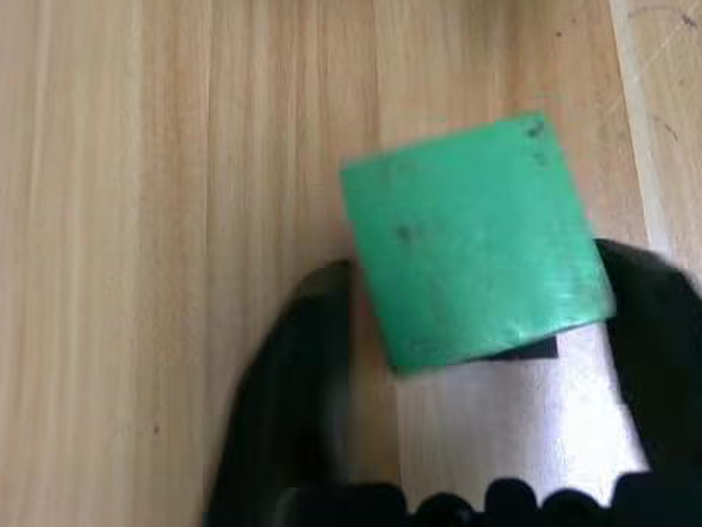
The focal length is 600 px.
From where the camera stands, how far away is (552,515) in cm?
6.1

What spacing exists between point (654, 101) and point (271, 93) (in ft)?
0.422

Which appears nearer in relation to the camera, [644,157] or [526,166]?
[526,166]

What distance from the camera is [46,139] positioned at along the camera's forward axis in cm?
21.6

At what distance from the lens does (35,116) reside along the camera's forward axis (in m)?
0.218

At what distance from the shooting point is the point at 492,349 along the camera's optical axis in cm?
10.9

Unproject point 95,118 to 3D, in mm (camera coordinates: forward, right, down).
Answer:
(215, -89, -51)

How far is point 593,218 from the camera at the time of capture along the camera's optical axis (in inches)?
7.22

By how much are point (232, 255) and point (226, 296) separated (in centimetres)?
1.3

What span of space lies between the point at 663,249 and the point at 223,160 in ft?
0.476

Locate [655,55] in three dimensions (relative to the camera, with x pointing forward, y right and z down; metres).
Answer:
(0.192, 0.103, -0.070)

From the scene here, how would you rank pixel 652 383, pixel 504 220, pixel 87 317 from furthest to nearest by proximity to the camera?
pixel 87 317
pixel 504 220
pixel 652 383

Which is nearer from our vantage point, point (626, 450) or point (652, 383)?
point (652, 383)

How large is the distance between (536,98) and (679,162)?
0.050 metres

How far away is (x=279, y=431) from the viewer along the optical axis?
0.275 feet

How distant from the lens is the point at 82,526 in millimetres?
184

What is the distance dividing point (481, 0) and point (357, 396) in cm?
14.2

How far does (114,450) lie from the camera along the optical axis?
0.617 feet

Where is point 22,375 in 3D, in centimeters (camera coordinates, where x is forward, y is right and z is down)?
(19.7, -10.3, 3.5)

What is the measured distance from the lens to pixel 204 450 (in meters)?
0.184

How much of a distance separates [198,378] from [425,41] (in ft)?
0.441

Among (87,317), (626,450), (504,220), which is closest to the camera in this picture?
(504,220)

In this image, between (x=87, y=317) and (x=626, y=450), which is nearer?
(x=626, y=450)
